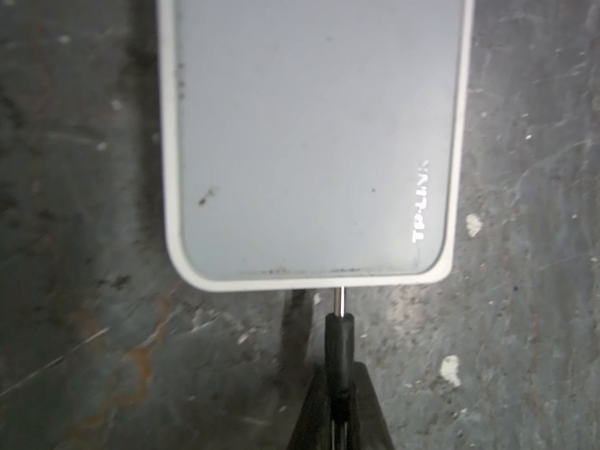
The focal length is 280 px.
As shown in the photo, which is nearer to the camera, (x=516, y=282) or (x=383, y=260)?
(x=383, y=260)

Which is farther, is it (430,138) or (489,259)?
(489,259)

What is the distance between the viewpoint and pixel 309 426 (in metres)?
0.069

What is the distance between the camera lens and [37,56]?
0.080m

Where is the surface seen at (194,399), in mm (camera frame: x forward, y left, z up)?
(95, 32, -51)

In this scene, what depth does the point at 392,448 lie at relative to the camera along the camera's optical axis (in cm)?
6.0

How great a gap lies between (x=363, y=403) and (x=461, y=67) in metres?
0.090

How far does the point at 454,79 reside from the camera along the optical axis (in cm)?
7.4

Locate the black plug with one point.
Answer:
(339, 332)

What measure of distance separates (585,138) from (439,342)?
0.092 metres

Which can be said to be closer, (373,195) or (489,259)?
(373,195)

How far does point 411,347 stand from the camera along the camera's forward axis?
0.098 metres

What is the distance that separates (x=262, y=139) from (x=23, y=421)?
0.327 ft

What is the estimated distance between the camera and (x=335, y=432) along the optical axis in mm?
78

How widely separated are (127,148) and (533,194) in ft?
0.439

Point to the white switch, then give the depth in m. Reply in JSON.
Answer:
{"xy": [309, 136], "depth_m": 0.073}

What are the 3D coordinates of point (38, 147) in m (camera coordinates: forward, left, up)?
(0.083, 0.066, 0.019)

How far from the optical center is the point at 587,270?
100mm

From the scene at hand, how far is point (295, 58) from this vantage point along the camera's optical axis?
0.229 feet
